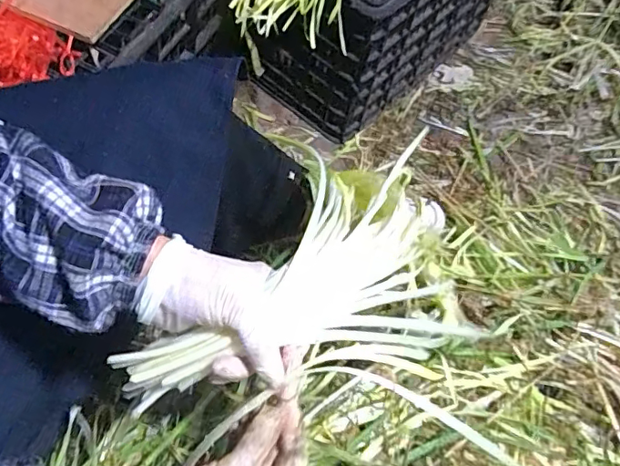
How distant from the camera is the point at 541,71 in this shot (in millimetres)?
1033

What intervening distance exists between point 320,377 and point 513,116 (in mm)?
690

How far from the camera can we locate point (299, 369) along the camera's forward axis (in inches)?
14.04

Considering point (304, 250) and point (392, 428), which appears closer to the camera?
point (304, 250)

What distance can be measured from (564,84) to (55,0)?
897mm

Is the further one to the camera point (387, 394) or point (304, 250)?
point (387, 394)

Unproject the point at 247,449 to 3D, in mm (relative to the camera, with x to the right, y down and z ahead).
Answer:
(-42, 137, 349)

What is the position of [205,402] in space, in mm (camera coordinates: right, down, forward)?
(-98, 152, 489)

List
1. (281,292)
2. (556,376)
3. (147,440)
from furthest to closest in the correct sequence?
1. (556,376)
2. (147,440)
3. (281,292)

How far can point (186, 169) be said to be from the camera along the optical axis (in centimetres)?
40.9

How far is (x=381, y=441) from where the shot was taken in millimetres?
520

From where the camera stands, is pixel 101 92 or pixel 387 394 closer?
pixel 101 92

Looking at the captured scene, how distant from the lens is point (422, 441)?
52.9 centimetres

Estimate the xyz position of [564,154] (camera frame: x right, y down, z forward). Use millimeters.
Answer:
(442, -143, 959)

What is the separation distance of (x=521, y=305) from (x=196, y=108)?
1.644ft

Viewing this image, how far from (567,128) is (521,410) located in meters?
0.600

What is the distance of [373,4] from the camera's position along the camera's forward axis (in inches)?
26.77

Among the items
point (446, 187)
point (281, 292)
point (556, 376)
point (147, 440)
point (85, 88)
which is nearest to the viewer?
point (281, 292)

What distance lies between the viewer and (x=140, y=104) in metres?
0.410

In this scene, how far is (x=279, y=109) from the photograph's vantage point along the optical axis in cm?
92.7

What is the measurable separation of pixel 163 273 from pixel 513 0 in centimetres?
112.0

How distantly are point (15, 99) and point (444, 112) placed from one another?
758 mm

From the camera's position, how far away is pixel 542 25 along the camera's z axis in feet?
3.667
